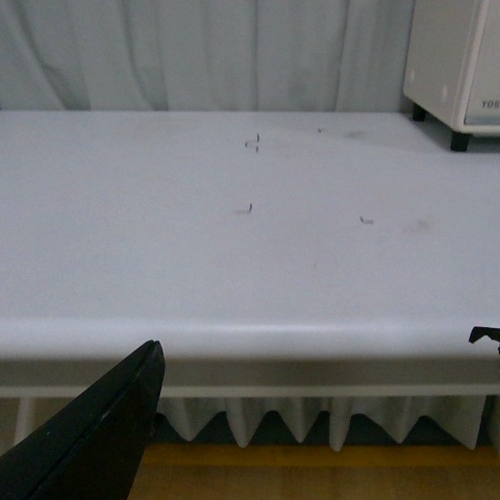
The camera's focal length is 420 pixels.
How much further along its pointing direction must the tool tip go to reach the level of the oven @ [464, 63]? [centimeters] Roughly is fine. 39
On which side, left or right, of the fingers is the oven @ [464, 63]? right
